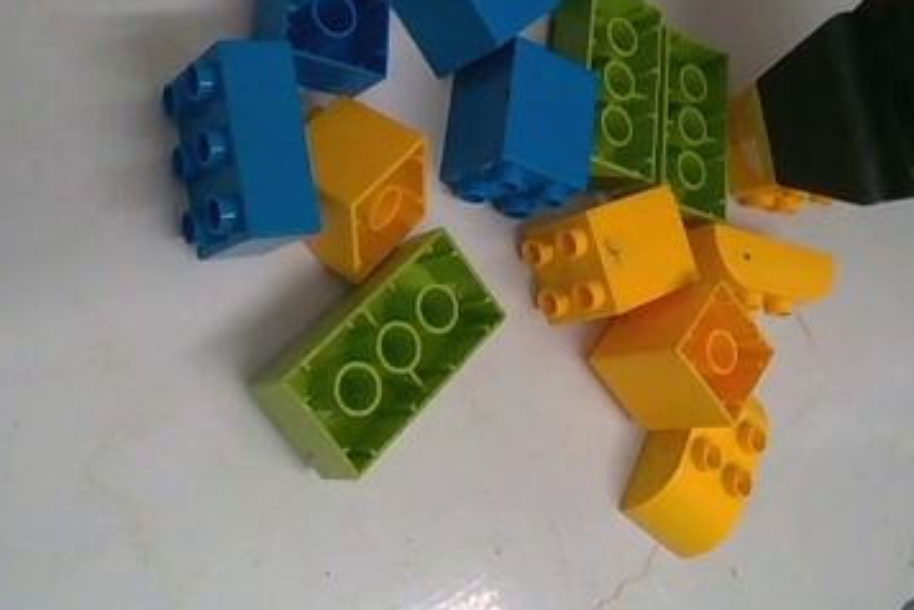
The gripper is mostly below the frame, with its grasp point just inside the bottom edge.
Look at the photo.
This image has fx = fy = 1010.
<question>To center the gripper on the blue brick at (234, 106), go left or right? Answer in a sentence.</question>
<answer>From the hand's current position, the blue brick at (234, 106) is to the left.</answer>
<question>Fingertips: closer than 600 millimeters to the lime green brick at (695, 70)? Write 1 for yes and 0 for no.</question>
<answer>1</answer>
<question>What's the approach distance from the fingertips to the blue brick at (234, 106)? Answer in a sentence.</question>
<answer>Projected onto the approach axis, the distance from the fingertips to the blue brick at (234, 106) comes to 152 millimeters.</answer>
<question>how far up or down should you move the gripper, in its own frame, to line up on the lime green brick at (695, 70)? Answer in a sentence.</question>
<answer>The up/down move of the end effector in its own frame that lines it up with the lime green brick at (695, 70) is 32 millimeters down.</answer>
